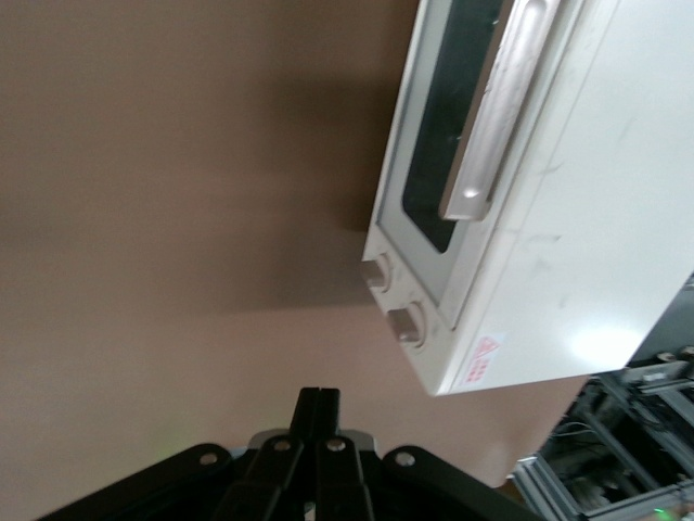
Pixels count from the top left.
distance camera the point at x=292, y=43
13.2 inches

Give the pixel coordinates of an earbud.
No earbud in view, so I can't say.

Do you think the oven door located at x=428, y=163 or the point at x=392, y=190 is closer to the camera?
The oven door located at x=428, y=163

